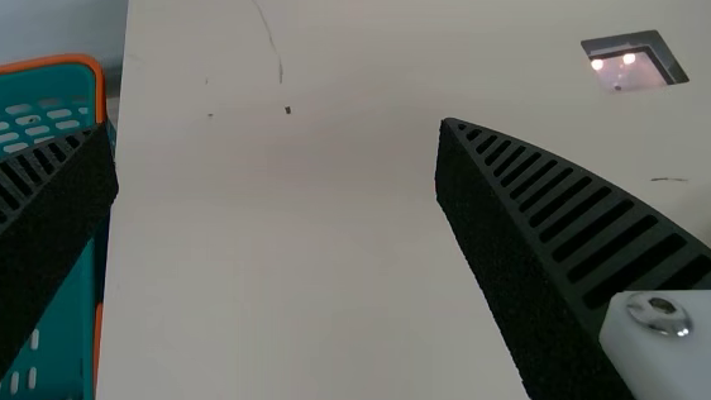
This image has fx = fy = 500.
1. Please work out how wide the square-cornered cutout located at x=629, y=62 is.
0.063 meters
